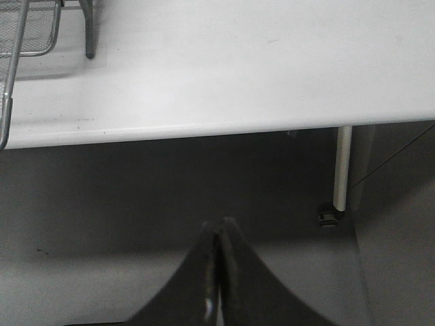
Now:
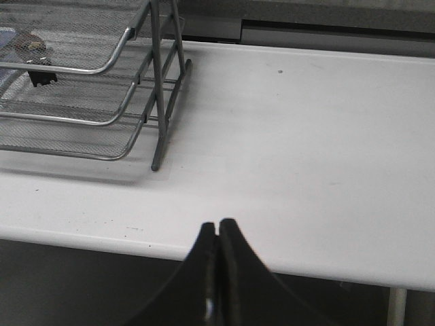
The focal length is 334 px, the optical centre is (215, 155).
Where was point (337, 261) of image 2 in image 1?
[276, 113]
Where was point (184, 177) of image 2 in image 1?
[123, 60]
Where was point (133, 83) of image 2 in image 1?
out of view
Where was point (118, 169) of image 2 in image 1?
[52, 63]
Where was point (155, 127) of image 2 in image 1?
[78, 8]
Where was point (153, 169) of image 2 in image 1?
[88, 57]
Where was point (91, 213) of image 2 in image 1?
[38, 112]
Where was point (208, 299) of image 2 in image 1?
on the gripper
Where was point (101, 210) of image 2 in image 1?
[47, 108]
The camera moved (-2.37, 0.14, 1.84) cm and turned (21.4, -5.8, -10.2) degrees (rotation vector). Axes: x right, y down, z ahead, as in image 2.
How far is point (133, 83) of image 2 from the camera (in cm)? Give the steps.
Match in image 1: out of view, so can't triangulate
Depth ≈ 37.9 cm
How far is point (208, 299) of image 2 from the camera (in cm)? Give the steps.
Match in image 1: it moves with the camera, so can't triangulate
Depth ≈ 6.9 cm
